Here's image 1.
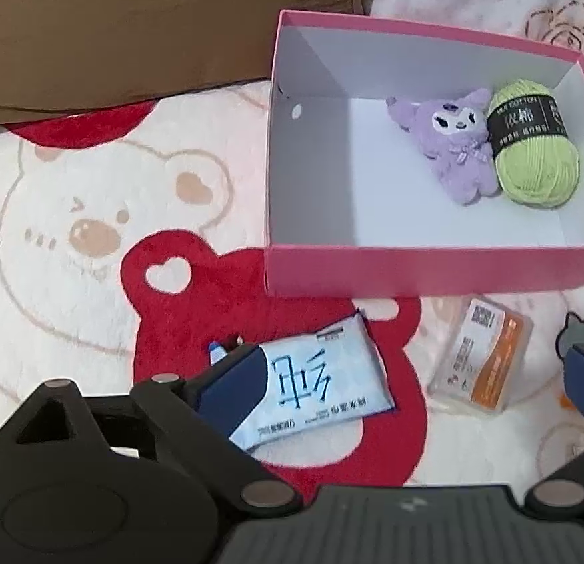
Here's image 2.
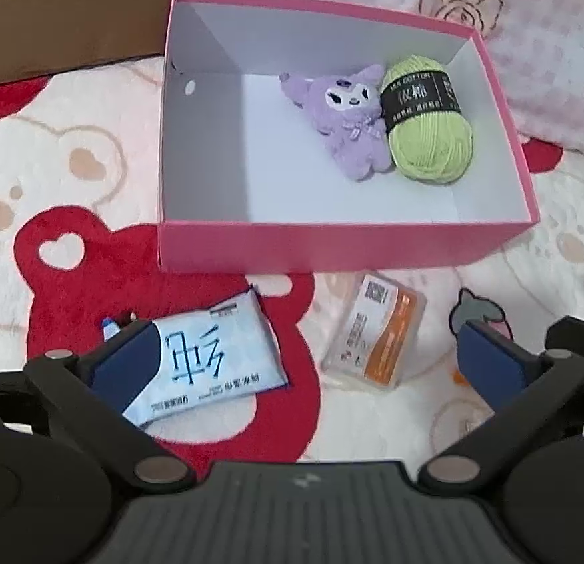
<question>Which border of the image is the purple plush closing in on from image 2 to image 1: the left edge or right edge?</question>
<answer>right edge</answer>
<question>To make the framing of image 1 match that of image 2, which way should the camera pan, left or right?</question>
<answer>right</answer>
